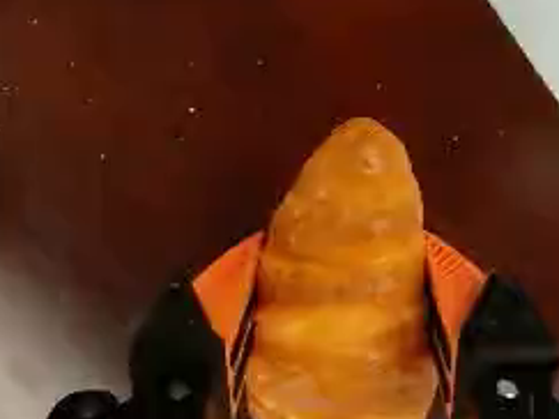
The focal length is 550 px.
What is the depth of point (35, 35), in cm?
25.8
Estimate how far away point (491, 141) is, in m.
0.26
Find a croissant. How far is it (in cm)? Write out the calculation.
Pixel: (341, 371)
Edges: (256, 324), (424, 324)
Span in the image = 424 - 256 = 168 px
Physical span ≈ 5.0 cm
Distance = focal length × physical span / span in the image = 550 × 5.0 / 168 = 16.4 cm
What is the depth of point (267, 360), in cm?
16.2
